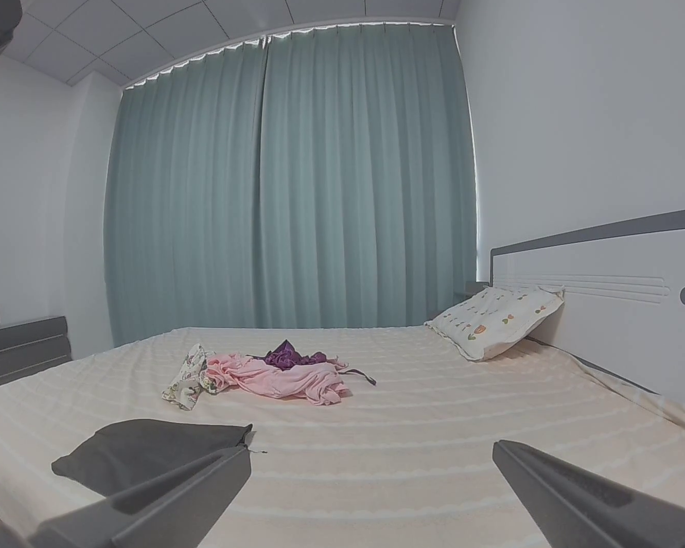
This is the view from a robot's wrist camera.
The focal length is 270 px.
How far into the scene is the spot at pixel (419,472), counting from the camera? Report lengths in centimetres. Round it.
33 centimetres

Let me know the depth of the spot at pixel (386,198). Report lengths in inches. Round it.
73 inches

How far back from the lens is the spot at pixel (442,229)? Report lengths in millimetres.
1824 millimetres

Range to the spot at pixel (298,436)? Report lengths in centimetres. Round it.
45 centimetres

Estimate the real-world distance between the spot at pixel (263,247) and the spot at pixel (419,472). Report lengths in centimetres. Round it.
184 centimetres

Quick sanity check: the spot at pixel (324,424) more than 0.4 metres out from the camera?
Yes

